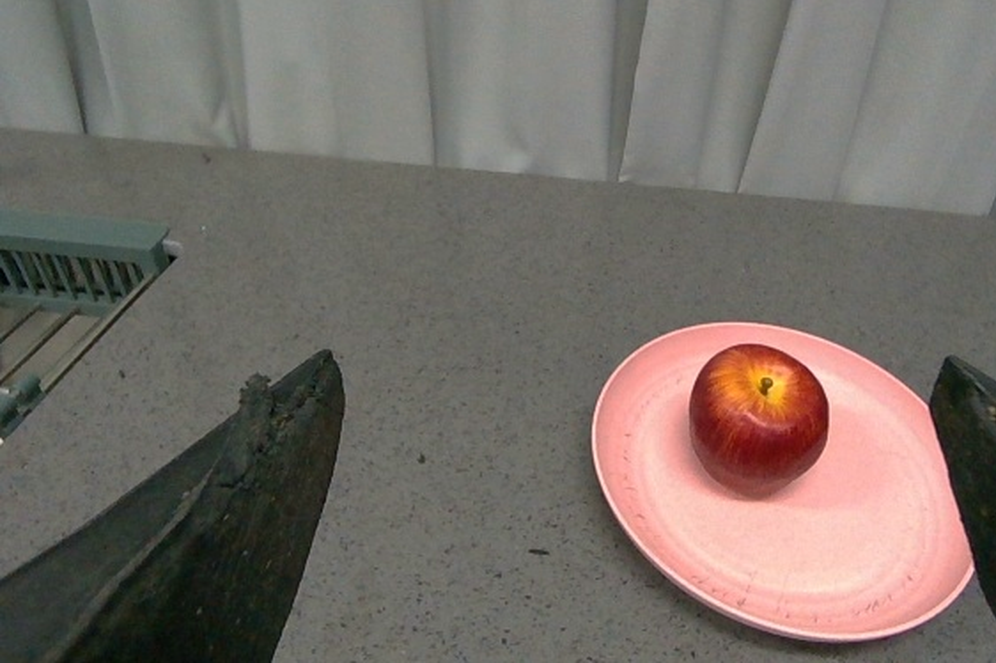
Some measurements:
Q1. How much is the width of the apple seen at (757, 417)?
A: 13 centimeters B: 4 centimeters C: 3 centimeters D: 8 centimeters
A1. D

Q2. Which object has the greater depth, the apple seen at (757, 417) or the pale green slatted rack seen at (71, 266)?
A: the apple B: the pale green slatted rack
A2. B

